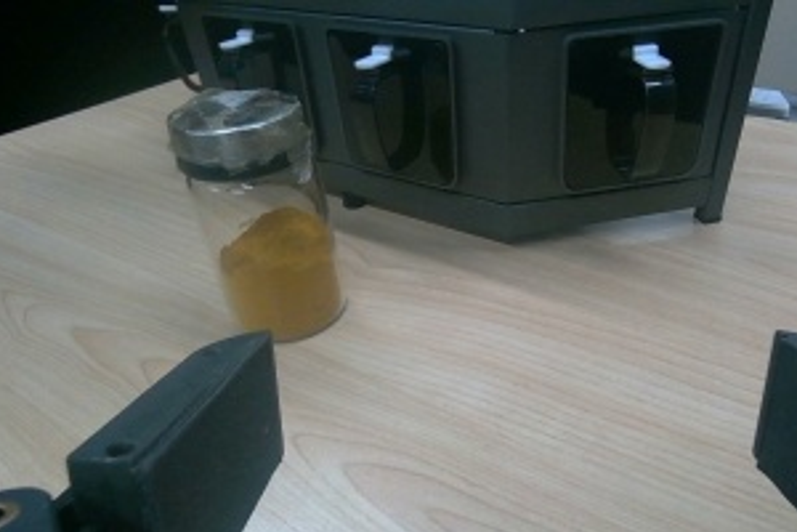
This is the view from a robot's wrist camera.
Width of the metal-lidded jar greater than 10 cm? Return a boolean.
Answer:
False
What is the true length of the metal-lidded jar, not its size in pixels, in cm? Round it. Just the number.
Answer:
12
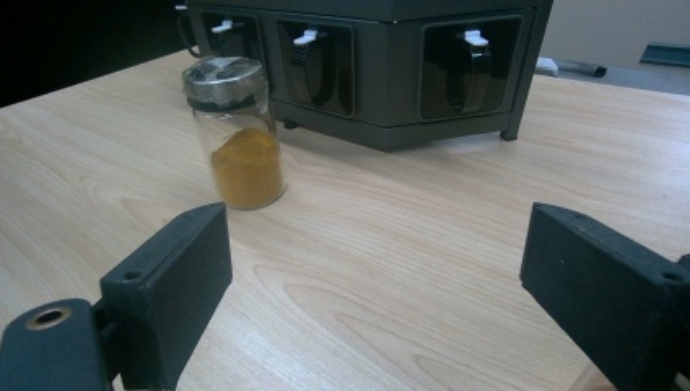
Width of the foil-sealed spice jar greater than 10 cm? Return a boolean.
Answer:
False
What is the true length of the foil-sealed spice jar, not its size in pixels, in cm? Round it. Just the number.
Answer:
12
